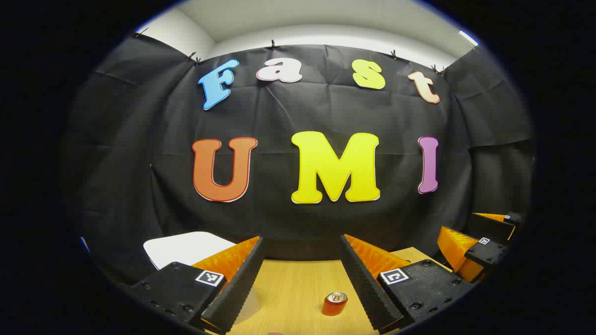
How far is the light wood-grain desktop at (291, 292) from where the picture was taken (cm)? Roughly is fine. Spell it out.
Thirty-seven centimetres
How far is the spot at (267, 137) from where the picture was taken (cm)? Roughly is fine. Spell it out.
Sixty centimetres
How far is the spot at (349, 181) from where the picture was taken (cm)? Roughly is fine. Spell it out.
Fifty-seven centimetres
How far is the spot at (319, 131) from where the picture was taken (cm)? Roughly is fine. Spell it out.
Sixty centimetres
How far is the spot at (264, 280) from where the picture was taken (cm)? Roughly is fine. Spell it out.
Forty-four centimetres
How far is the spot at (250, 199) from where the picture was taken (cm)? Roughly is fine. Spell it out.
Fifty-seven centimetres
